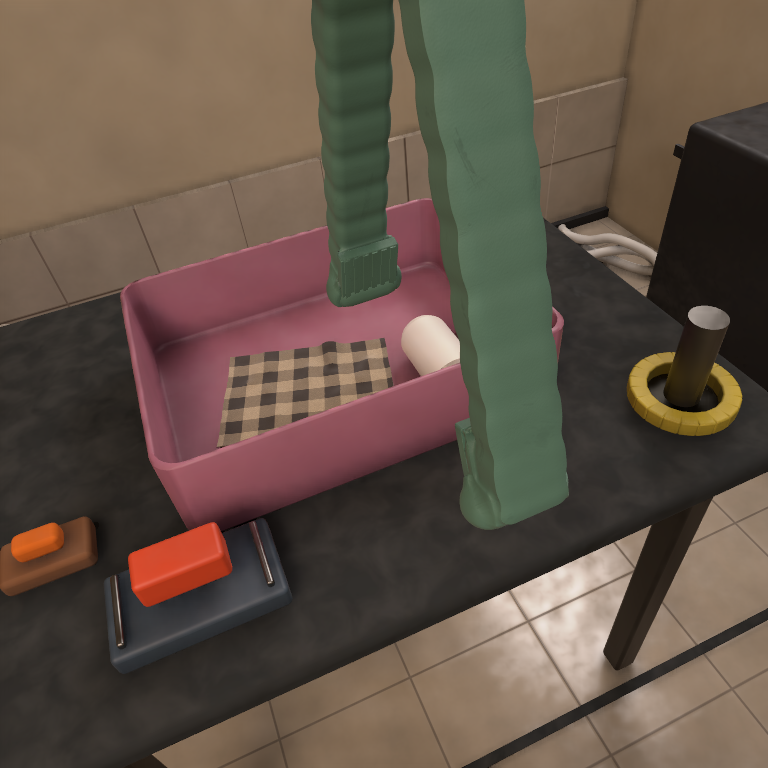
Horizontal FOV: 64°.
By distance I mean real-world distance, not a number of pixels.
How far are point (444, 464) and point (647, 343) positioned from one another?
36.4cm

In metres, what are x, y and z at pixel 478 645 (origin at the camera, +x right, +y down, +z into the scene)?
(0.213, 0.590, 1.396)

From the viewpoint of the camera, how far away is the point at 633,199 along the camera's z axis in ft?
8.060

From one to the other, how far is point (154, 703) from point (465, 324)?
1.870ft

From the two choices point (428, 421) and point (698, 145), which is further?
point (698, 145)

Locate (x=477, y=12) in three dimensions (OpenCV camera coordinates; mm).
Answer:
(23, -92, 153)

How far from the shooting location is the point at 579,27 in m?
2.098

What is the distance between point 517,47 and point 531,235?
49 mm

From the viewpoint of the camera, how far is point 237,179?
6.421ft

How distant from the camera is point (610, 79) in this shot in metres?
2.275

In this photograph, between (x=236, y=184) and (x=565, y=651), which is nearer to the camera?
(x=565, y=651)

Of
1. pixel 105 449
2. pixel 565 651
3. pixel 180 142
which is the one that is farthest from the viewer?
pixel 180 142

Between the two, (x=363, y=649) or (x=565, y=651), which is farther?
(x=565, y=651)

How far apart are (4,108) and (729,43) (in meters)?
2.058

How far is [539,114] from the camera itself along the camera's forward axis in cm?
222.1

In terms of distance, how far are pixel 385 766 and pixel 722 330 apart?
41.72 inches

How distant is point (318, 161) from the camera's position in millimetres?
2009

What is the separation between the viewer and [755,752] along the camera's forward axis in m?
1.203

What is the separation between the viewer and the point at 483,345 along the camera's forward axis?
191 mm

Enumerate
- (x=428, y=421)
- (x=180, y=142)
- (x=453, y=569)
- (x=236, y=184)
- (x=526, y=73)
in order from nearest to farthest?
(x=526, y=73), (x=453, y=569), (x=428, y=421), (x=180, y=142), (x=236, y=184)

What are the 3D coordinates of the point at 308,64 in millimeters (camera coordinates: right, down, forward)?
(-224, -947, 1835)

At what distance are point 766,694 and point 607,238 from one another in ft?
5.241

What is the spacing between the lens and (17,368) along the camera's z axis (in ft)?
3.194
